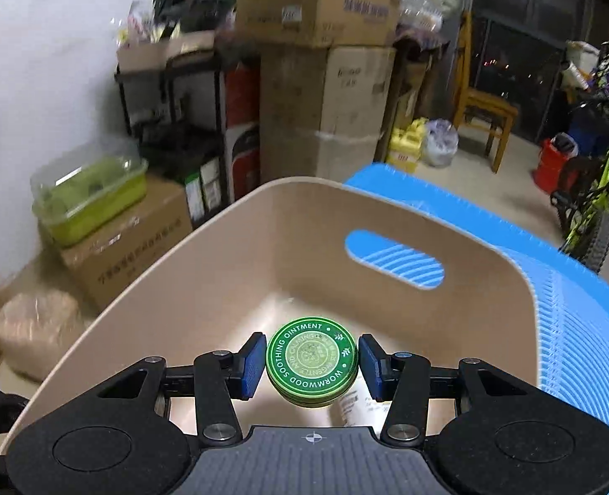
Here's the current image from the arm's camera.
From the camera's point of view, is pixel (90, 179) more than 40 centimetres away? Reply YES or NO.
YES.
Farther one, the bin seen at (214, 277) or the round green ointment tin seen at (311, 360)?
The bin.
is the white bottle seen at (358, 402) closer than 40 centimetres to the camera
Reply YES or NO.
YES.
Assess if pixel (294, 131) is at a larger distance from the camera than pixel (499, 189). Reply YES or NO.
NO.
